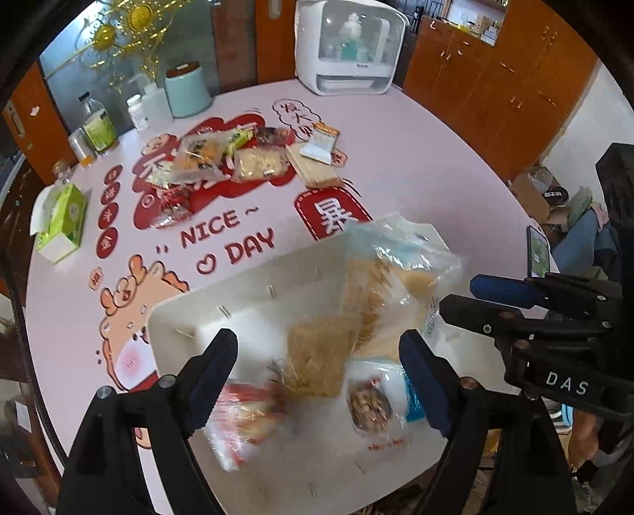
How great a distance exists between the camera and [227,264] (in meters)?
0.308

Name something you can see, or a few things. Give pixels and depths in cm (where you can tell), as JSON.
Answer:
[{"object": "green tissue box", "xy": [63, 222]}, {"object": "mint canister", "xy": [188, 91], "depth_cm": 40.6}, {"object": "white appliance", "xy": [349, 48]}, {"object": "white box", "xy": [254, 293], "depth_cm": 25.6}]

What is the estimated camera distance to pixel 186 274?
0.972 feet

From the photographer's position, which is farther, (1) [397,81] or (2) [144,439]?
(1) [397,81]

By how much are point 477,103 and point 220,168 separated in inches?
75.06

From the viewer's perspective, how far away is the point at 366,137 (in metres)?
0.453

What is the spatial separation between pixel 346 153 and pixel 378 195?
117 mm

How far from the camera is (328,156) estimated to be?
14.78 inches

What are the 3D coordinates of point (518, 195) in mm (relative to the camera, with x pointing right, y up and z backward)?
(1377, 492, -1167)

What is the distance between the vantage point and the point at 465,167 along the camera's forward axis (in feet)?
1.490

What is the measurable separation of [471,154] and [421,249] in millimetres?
483

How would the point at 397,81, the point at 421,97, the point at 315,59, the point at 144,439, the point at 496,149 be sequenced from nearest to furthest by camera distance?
the point at 144,439 < the point at 315,59 < the point at 496,149 < the point at 421,97 < the point at 397,81

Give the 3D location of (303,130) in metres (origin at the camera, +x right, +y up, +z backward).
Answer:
(-0.024, 0.287, -0.447)

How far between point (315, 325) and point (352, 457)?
165mm

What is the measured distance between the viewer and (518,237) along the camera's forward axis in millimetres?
382

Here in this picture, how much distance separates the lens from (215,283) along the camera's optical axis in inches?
8.16

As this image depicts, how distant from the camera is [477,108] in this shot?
1216 mm

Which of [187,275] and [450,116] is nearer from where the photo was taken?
[187,275]
